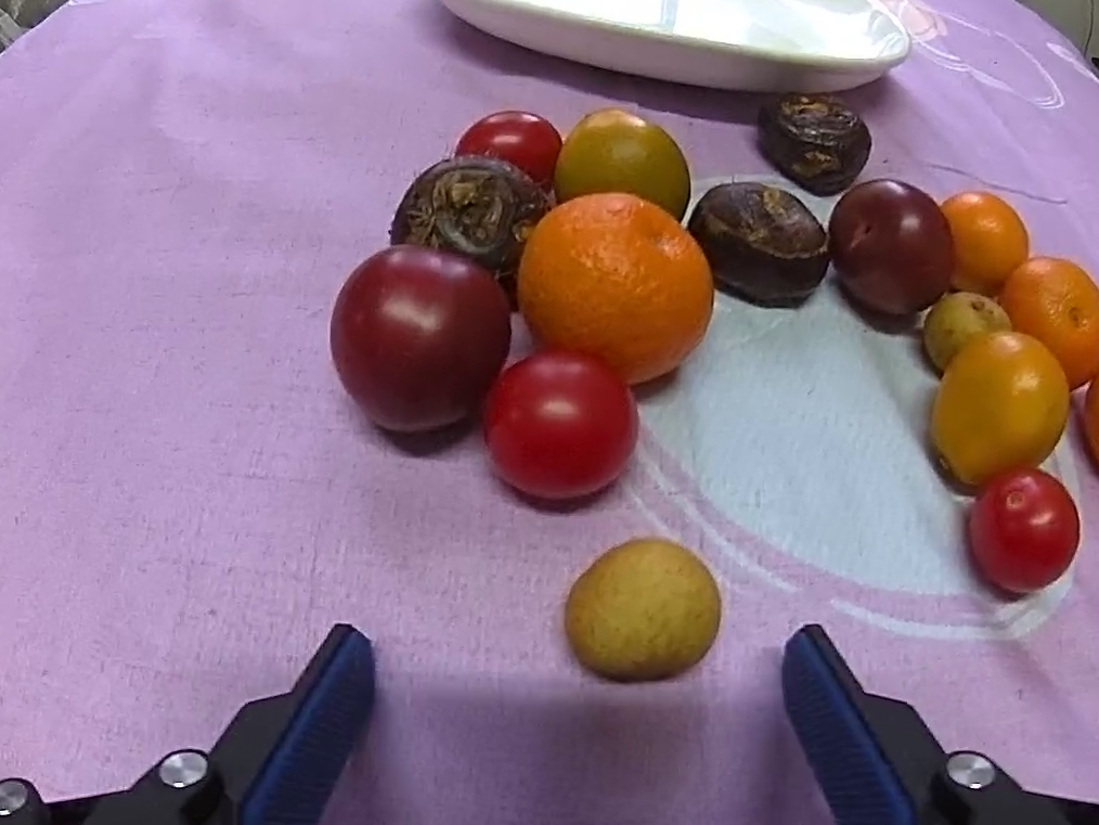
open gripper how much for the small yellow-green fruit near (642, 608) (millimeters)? To fit around the small yellow-green fruit near (642, 608), the fingers should spread 28 mm.
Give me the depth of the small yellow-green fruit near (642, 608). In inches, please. From where the picture was taken, the small yellow-green fruit near (642, 608) is about 4.4 in away.
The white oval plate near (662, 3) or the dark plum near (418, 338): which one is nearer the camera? Of the white oval plate near (662, 3) and the dark plum near (418, 338), the lower depth value goes to the dark plum.
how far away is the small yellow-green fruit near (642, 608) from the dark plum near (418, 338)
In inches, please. The Euclidean distance from the dark plum near (418, 338) to the small yellow-green fruit near (642, 608) measures 2.6 in.
